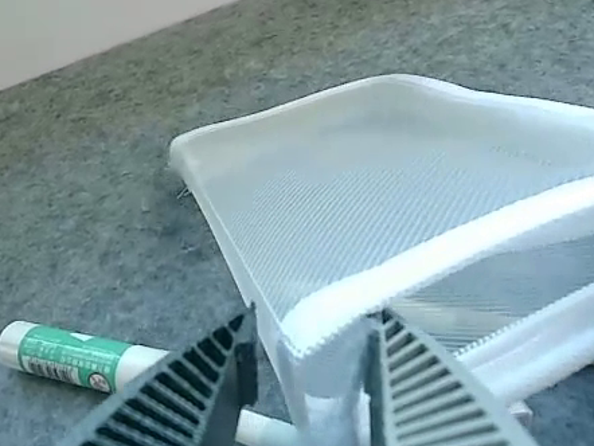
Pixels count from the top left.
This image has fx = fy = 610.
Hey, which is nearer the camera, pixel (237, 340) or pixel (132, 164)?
pixel (237, 340)

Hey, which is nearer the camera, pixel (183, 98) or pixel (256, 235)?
pixel (256, 235)

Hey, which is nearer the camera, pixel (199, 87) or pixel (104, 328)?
pixel (104, 328)

